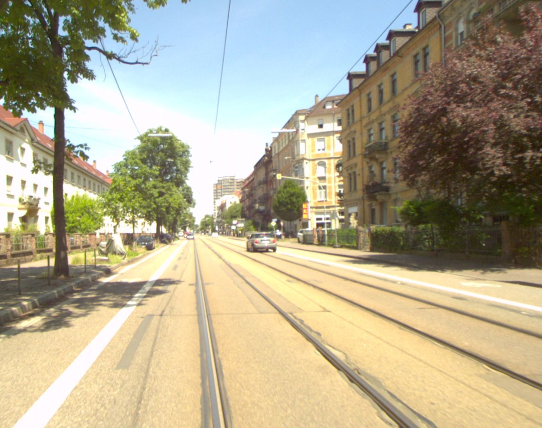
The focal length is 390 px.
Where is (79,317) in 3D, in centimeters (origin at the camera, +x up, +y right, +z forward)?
(-219, -408, 756)

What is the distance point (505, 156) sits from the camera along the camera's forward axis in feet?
49.4

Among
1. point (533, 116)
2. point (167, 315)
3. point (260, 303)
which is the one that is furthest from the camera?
point (533, 116)

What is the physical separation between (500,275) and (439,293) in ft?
15.3

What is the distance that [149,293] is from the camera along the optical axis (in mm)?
10544

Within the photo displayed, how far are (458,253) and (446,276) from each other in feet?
14.5

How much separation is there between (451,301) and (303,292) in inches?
127

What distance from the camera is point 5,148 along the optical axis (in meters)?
27.6

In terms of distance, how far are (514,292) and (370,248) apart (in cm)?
1711

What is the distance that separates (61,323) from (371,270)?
12.5 meters

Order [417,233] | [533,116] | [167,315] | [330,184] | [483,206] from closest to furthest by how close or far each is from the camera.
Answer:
[167,315], [533,116], [483,206], [417,233], [330,184]

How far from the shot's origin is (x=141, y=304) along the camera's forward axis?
29.2 feet

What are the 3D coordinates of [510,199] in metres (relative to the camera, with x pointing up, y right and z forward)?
(0.42, 7.71, 15.24)

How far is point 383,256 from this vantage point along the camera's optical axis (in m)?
23.0

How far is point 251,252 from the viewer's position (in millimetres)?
30173

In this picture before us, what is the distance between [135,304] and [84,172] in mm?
47031

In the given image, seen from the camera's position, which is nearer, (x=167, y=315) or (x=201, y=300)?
(x=167, y=315)

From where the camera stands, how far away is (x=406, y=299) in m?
9.59

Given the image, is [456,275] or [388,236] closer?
[456,275]

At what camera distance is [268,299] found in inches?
373

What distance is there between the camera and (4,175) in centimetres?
2719

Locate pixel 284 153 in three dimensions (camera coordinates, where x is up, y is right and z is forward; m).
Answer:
(11.11, 1.56, 76.11)

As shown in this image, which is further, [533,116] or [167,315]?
[533,116]
